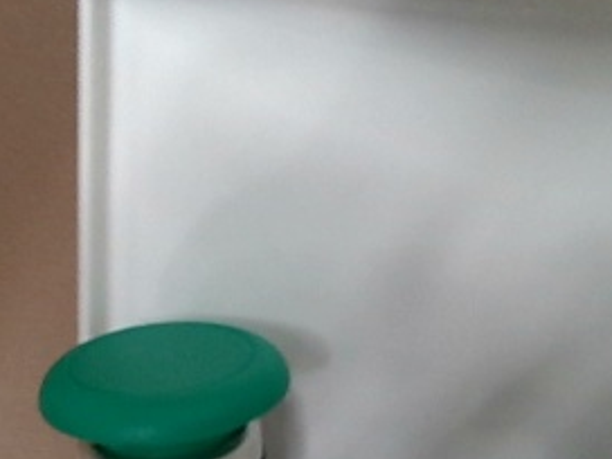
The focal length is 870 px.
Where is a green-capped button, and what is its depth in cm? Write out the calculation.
Location: (163, 394)
Endpoints: (41, 396), (284, 396)
Size in pixels = 284 - 41 = 243 px
Real size ≈ 3.8 cm
Depth = focal length * real size / size in pixels = 870 * 3.8 / 243 = 13.6 cm
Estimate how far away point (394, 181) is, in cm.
15.0
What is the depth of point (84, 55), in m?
0.144
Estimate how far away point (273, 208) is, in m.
0.155
